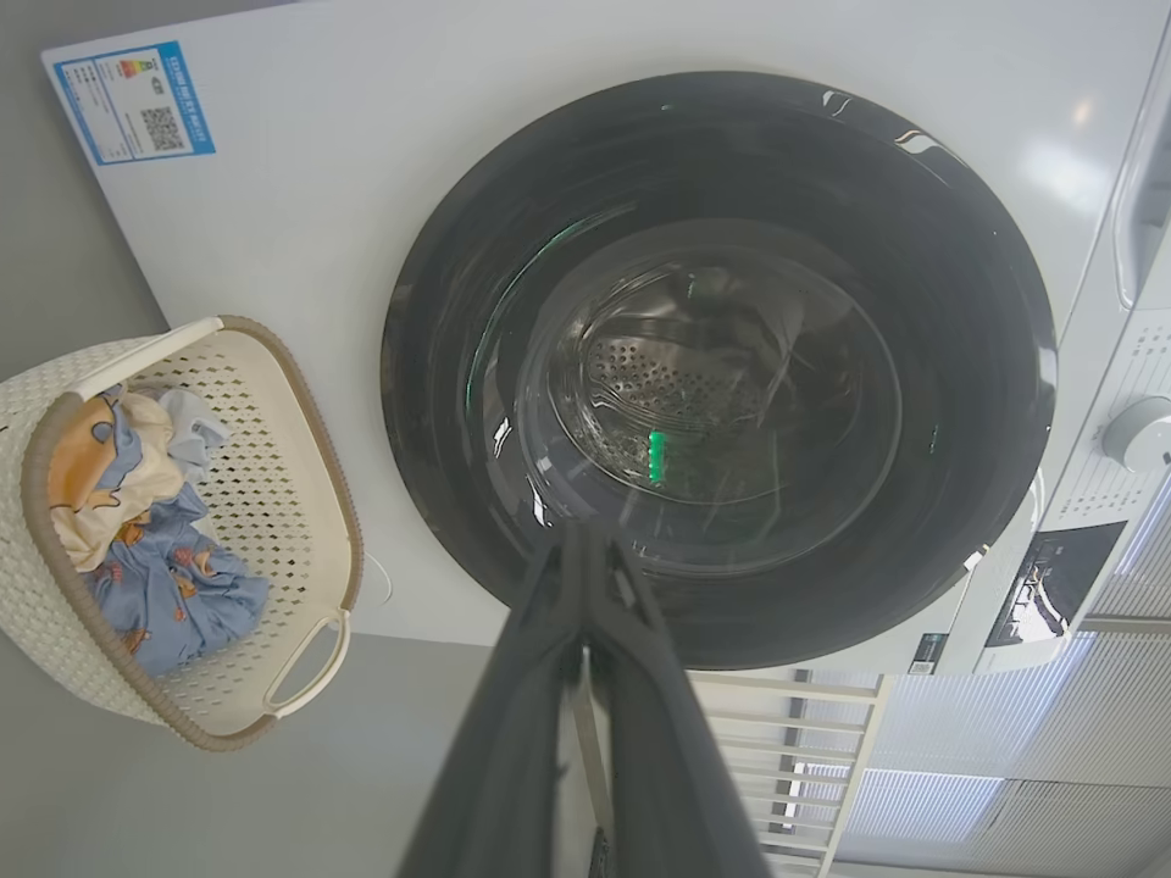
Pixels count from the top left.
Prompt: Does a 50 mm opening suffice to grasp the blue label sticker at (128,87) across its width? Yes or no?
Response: no

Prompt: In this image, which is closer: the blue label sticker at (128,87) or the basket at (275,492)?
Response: Should be the blue label sticker.

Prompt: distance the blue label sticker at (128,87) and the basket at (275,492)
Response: Roughly 326 mm in a straight line.

